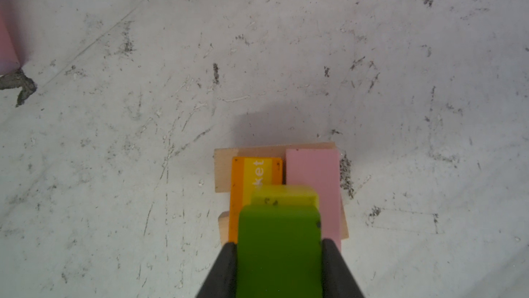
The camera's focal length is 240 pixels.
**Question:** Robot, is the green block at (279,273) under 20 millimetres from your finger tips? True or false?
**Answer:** true

